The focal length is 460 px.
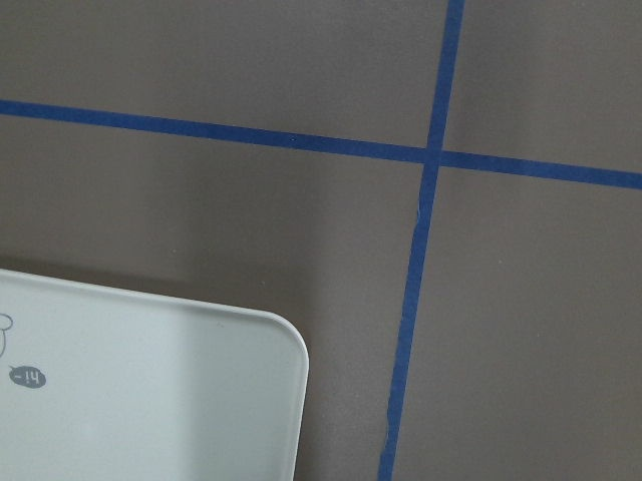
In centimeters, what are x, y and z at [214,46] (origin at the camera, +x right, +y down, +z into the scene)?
(-7.1, -12.8, 30.7)

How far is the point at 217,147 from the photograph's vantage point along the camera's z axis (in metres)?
0.313

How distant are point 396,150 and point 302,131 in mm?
64

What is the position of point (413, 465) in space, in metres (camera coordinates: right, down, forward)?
(0.065, 0.159, 0.324)

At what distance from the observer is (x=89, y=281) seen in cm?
32.9

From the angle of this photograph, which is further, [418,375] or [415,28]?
[418,375]

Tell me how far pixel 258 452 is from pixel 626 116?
0.332m

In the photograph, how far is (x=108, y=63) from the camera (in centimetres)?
31.3

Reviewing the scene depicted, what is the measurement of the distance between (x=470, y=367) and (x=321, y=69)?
0.732 ft

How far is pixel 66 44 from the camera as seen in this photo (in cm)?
31.4

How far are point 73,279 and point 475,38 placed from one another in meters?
0.318

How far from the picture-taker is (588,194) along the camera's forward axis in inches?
11.72

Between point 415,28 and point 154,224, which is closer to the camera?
point 415,28

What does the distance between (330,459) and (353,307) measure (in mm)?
112

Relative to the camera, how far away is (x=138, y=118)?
31.5 centimetres

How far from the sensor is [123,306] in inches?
12.80

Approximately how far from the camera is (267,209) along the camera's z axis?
315 mm

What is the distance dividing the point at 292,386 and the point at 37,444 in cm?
19.8

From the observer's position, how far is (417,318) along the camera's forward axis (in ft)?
1.031

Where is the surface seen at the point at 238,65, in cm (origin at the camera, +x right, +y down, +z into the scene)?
(-5.5, -11.5, 30.7)
